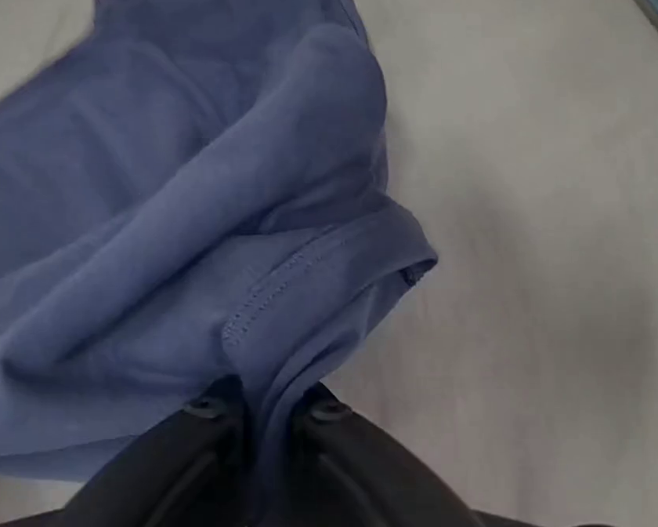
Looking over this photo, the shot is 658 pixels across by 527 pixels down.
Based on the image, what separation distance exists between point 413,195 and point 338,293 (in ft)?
0.278

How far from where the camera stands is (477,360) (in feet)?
0.502

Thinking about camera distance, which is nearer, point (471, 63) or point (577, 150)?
point (577, 150)

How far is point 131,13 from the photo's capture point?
263mm

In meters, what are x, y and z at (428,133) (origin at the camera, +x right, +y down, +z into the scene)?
(0.046, -0.057, 0.193)

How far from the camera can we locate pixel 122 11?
0.266 metres

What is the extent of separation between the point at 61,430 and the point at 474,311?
15.6 centimetres

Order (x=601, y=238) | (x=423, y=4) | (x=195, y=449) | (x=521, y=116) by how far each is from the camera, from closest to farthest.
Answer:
1. (x=195, y=449)
2. (x=601, y=238)
3. (x=521, y=116)
4. (x=423, y=4)

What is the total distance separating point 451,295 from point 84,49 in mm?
297

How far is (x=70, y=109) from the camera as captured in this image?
9.62 inches

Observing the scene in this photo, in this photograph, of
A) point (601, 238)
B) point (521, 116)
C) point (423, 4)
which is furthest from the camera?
point (423, 4)

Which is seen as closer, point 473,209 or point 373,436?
point 373,436

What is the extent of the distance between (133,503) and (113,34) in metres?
0.309

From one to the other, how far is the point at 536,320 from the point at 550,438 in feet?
0.139

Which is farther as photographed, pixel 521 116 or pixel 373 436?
pixel 521 116

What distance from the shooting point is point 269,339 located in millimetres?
107

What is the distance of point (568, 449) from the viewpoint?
5.29 inches

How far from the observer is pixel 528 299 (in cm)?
15.6

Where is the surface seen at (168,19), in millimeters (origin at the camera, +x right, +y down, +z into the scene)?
(-105, -162, 253)

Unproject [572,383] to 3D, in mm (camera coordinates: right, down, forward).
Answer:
(86, 44, 142)

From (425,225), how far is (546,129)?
72mm

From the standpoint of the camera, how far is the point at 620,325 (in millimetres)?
143

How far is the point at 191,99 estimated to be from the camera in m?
0.220
